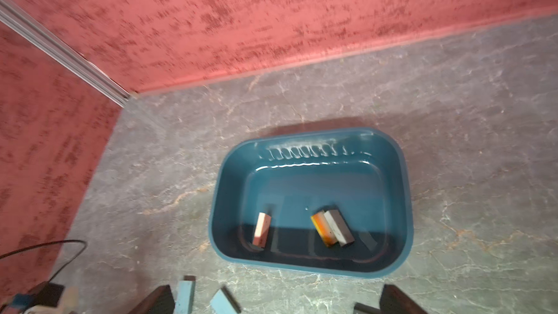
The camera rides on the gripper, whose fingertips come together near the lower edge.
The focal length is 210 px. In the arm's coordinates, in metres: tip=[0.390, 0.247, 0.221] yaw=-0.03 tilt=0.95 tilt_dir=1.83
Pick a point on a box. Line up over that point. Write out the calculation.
Box: at (404, 190)
Going straight down, the gripper lands at: (335, 290)
Gap right in the picture ≈ 0.088 m
Gap up in the picture ≈ 0.092 m
Picture right, in the arm's axes = (cos(yaw), sin(yaw)) = (cos(-0.03), sin(-0.03)) = (1.000, -0.030)
Picture up, in the arm's axes = (-sin(yaw), cos(yaw)) = (0.030, 1.000)
Move = gap right × picture right + gap up × picture up = 0.088 × (1.000, -0.030) + 0.092 × (0.030, 1.000) = (0.091, 0.089) m
Goal = tip + move = (0.390, 0.247) + (0.091, 0.089) = (0.481, 0.336) m
Distance to move = √(0.091² + 0.089²) = 0.127 m
Lined up to begin with (within 0.02 m)? 0.127 ≥ 0.02, so no
